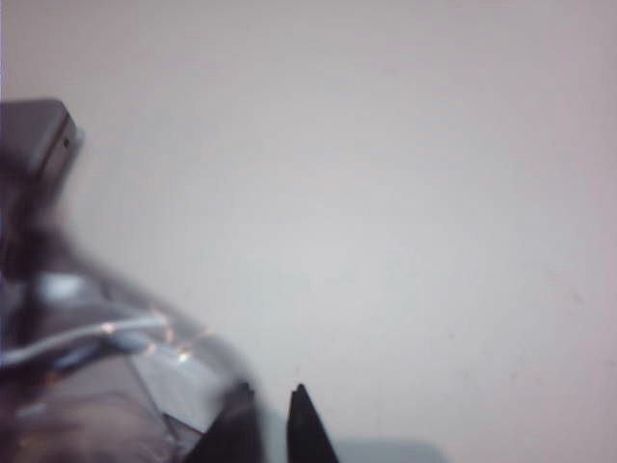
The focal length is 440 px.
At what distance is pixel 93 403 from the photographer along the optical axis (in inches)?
5.66

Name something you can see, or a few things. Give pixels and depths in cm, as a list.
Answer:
- cup wall (107, 387): 14.7 cm

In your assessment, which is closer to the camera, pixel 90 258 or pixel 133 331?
pixel 133 331

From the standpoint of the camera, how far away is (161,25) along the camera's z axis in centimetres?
30.3

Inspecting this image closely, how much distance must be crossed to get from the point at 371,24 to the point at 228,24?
9.6cm

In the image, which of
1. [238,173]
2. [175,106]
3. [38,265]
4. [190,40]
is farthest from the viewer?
[190,40]

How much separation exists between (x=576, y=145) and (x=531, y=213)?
0.168 ft

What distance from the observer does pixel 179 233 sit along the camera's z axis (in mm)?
188

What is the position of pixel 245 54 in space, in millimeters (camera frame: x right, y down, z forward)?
(-43, -109, 273)

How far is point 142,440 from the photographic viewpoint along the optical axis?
136 mm

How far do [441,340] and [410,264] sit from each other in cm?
3.2

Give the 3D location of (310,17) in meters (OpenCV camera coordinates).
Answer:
(-0.002, -0.142, 0.296)

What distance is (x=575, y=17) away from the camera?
27.4 cm

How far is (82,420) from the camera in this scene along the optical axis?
5.53 inches

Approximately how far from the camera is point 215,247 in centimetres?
18.2

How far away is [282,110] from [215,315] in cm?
12.3

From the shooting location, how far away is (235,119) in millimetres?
234

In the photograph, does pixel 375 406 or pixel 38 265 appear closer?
pixel 375 406
